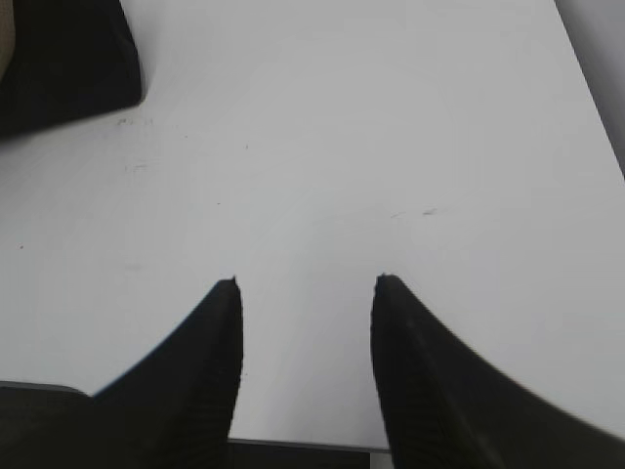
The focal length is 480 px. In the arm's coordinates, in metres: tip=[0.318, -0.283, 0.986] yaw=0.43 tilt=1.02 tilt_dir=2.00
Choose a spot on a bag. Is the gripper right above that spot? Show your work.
Bag: at (68, 59)
Going straight down, the gripper lands at: (303, 446)
Offset right in the picture ≈ -0.189 m
Offset up in the picture ≈ 0.279 m
Picture right, in the arm's axes = (cos(yaw), sin(yaw)) = (cos(0.43), sin(0.43)) = (0.909, 0.417)
Picture up, in the arm's axes = (-sin(yaw), cos(yaw)) = (-0.417, 0.909)
Move = offset right × picture right + offset up × picture up = -0.189 × (0.909, 0.417) + 0.279 × (-0.417, 0.909) = (-0.288, 0.175) m
New position = tip + move = (0.318, -0.283) + (-0.288, 0.175) = (0.030, -0.108) m
Length of the move = √((-0.288)² + 0.175²) = 0.337 m
Lined up (within 0.02 m)? 0.337 ≥ 0.02, so no
